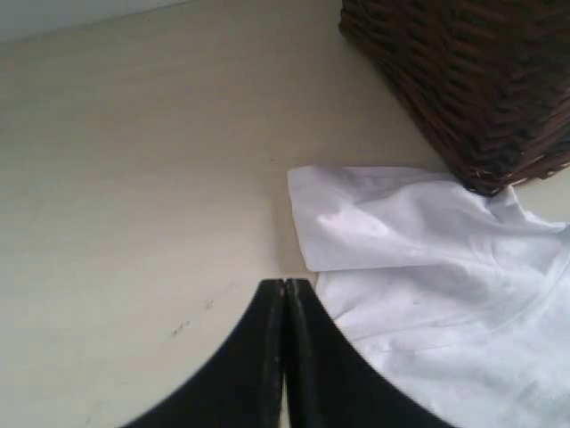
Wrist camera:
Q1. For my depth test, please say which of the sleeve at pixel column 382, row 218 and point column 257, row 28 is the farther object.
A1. Point column 257, row 28

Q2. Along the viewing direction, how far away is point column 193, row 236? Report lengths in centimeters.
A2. 34.5 centimeters

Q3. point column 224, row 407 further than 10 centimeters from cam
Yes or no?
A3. No

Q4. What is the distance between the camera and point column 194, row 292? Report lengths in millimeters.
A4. 323 millimeters

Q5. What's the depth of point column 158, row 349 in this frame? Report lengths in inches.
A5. 12.1 inches

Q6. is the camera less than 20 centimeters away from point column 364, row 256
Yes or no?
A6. No

